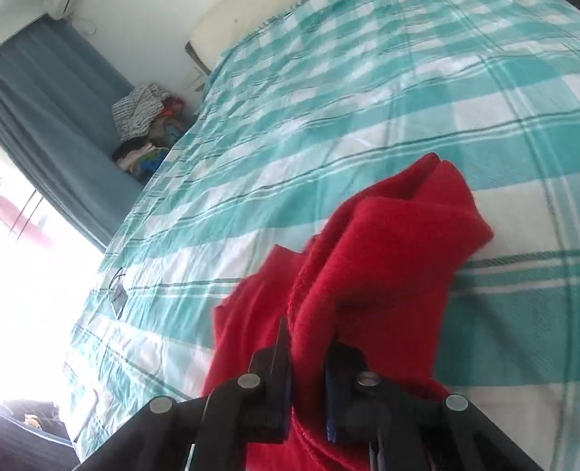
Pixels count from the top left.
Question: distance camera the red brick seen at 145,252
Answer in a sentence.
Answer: I don't see the red brick anywhere in the frame.

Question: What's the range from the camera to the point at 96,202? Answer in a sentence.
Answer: Along the camera's viewing axis, the point at 96,202 is 160.4 cm out.

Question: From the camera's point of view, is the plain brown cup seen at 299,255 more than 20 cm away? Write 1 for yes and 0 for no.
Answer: I don't see any plain brown cup in this image.

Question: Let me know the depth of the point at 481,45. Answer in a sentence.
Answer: The point at 481,45 sits 35.2 cm from the camera.

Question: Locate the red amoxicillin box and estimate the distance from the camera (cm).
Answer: I can't spot any red amoxicillin box.

